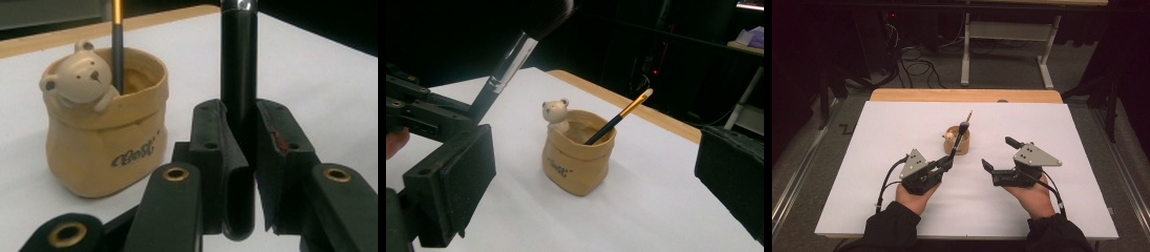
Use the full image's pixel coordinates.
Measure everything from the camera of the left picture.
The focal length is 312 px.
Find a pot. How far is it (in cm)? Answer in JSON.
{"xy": [104, 147], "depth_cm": 18.6}
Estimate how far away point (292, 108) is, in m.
0.34
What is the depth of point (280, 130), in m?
0.08
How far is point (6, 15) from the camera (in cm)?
147.5
